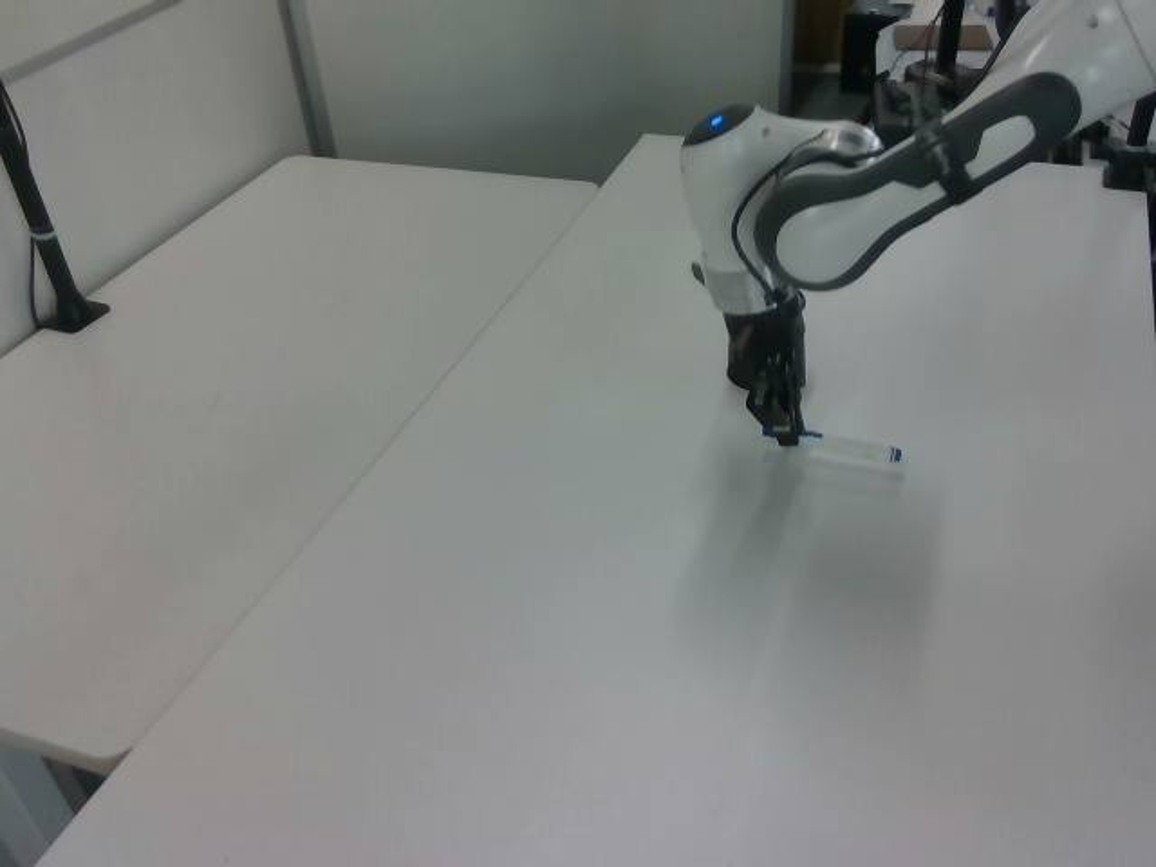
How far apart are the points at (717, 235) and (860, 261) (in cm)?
15.5
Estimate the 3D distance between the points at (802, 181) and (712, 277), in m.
0.17
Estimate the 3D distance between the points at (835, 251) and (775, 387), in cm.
23.5
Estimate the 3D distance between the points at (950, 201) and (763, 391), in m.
0.29
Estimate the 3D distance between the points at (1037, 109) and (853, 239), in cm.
15.9
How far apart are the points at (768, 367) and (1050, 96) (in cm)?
36.4
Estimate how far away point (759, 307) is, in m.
1.03
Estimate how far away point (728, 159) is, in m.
0.95
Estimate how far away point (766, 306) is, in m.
1.03
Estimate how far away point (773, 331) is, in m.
1.05
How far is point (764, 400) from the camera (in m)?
1.07
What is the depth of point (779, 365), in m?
1.09
